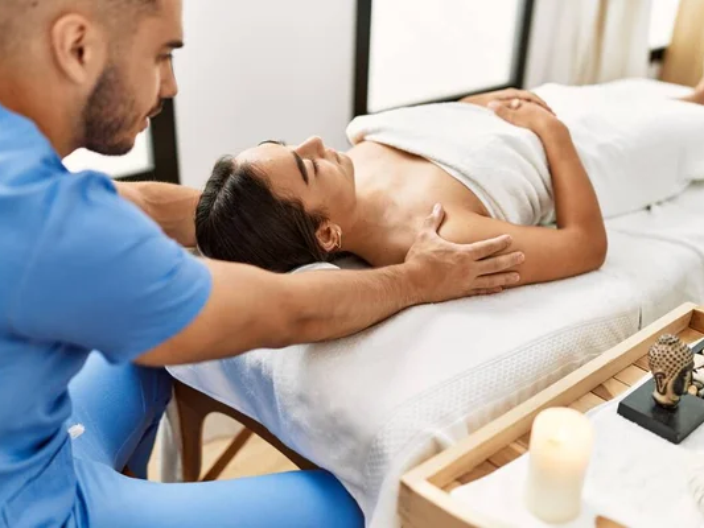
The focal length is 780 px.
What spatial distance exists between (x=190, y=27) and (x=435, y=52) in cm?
116

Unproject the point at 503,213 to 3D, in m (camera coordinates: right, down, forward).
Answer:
(0.30, -0.10, 1.56)

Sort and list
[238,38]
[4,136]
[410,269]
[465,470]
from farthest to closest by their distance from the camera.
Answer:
[238,38] → [410,269] → [465,470] → [4,136]

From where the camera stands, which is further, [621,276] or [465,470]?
[621,276]

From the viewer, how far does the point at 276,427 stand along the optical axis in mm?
1260

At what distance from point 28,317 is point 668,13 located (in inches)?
132

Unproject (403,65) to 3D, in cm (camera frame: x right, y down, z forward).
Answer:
(18, -70, 278)

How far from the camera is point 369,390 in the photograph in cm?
112

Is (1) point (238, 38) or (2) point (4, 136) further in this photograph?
(1) point (238, 38)

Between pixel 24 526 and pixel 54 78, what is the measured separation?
0.54 meters

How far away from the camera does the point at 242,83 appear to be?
2.10m

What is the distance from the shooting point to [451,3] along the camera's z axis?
278cm

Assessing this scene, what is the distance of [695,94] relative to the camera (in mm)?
2239

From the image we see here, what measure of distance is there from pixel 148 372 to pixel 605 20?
2.24 m

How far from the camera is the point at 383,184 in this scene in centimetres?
156

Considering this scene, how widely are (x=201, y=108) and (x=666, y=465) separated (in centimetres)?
145

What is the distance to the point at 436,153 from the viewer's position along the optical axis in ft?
5.22

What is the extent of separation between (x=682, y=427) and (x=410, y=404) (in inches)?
14.6

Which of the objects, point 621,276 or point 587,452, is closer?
point 587,452

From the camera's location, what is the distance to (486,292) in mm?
1341

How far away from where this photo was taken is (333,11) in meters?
2.23

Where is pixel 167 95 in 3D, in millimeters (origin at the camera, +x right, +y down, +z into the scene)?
(-237, -216, 1004)

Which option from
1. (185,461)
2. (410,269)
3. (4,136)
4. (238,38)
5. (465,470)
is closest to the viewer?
(4,136)
